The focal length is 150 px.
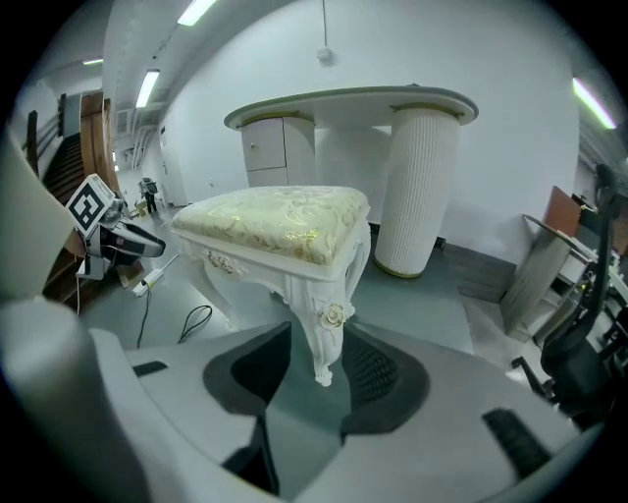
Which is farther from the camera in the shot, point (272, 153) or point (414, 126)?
point (272, 153)

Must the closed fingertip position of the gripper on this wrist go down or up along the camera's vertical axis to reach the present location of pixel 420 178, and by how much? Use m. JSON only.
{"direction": "up", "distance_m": 0.289}

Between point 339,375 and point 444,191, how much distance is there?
67.0 cm

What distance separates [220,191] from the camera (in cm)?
156.5

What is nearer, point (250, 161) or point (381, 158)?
point (250, 161)

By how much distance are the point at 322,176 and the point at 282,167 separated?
1.451 ft

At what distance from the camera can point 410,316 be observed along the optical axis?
499 millimetres

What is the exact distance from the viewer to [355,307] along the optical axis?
55.2cm

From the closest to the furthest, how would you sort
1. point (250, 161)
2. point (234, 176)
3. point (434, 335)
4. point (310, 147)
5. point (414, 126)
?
point (414, 126) → point (434, 335) → point (250, 161) → point (310, 147) → point (234, 176)

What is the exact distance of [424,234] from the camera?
0.486 meters

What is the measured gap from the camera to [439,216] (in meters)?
0.446

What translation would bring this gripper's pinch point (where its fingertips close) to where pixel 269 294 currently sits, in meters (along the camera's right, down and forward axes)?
(-0.204, 0.136, 0.511)

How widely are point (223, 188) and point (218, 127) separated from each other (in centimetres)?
68.6

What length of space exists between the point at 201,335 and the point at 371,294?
0.702 metres

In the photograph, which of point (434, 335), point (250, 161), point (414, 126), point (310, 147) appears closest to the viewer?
point (414, 126)

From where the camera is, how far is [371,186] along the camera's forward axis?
0.874 metres

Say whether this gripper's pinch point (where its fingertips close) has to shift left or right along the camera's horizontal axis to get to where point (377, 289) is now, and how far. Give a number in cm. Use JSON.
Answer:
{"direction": "right", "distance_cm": 26.9}

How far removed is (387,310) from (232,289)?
2.250 ft

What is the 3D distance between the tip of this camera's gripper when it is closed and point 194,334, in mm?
633

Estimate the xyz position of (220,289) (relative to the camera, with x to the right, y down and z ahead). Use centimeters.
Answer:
(-47.2, 18.6, 63.5)

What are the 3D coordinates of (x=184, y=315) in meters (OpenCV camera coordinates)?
(-0.584, 0.286, 0.494)

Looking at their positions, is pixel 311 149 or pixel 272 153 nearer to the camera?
pixel 272 153

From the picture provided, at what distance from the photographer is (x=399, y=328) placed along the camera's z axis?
467mm

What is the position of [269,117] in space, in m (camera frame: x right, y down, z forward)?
(-0.197, -0.543, 0.468)

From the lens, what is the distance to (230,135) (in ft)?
3.631

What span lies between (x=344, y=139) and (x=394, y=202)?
59.5 cm

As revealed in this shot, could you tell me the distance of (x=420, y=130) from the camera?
1.067ft
